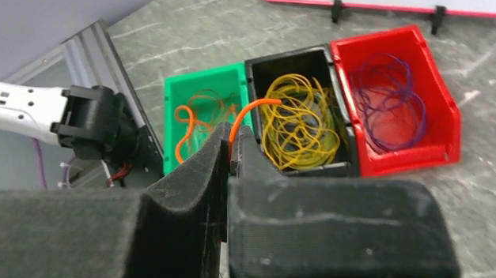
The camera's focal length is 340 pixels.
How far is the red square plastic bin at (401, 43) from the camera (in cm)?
43.9
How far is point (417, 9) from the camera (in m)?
0.52
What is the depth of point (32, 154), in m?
0.59
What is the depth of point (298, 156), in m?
0.47
